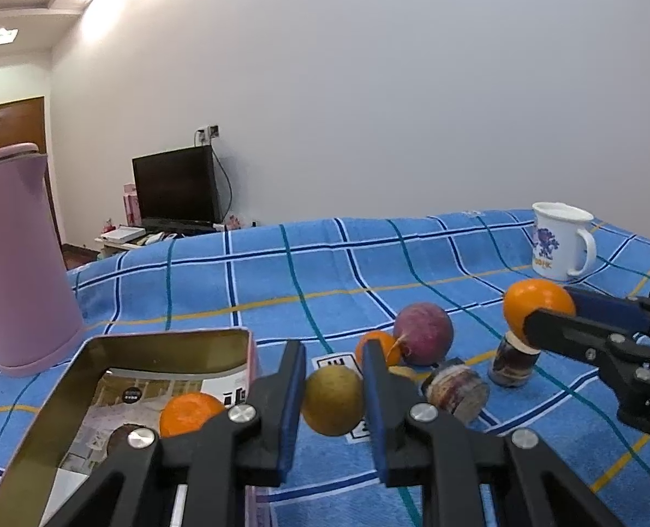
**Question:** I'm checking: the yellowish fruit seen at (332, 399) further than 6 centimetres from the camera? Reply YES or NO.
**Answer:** YES

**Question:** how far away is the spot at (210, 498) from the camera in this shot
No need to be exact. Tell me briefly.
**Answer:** Around 5 centimetres.

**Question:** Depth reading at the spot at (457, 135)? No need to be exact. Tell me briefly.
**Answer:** Looks like 124 centimetres.

